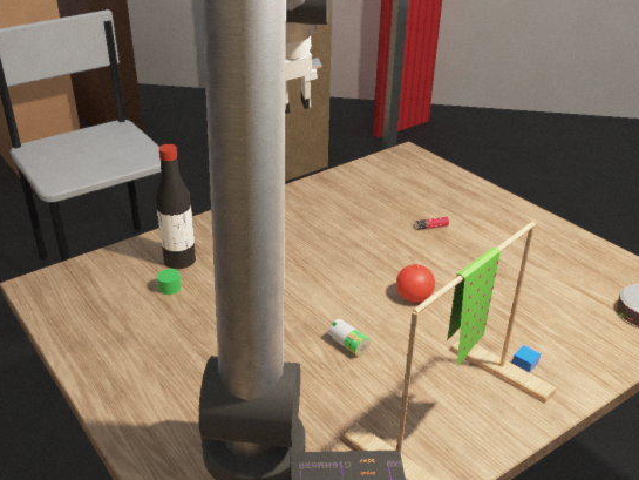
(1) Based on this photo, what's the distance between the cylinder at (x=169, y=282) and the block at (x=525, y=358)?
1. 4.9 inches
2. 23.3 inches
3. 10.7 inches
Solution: 2.
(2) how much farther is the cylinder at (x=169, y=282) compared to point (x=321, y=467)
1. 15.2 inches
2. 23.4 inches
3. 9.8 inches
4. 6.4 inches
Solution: 1.
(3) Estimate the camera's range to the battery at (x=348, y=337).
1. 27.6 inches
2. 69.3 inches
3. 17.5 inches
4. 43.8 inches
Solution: 4.
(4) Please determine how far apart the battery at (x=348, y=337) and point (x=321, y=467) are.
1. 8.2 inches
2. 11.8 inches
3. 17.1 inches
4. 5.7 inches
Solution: 2.
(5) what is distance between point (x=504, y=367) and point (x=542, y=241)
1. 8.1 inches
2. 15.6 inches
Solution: 2.
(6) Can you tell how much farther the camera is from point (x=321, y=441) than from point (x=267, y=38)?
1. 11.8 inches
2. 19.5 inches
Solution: 1.
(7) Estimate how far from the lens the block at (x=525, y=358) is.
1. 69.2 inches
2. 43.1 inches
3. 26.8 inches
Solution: 2.
